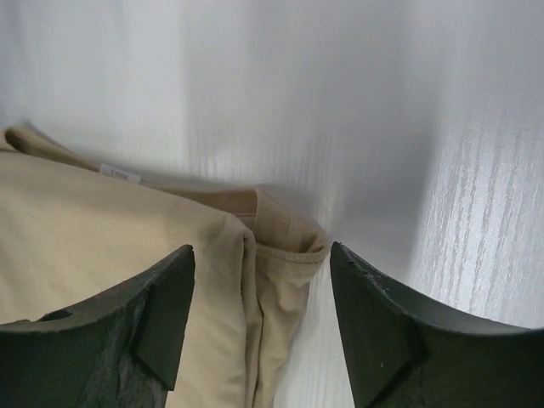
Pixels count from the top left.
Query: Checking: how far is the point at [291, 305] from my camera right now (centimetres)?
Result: Around 16.8 centimetres
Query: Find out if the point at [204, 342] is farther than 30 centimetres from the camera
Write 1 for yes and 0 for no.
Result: 0
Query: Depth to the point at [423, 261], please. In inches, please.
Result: Around 5.9 inches
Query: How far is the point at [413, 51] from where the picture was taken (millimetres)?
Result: Around 131 millimetres
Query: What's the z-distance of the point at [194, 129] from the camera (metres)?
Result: Around 0.175 metres
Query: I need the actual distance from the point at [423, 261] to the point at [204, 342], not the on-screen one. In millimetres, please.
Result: Around 114 millimetres
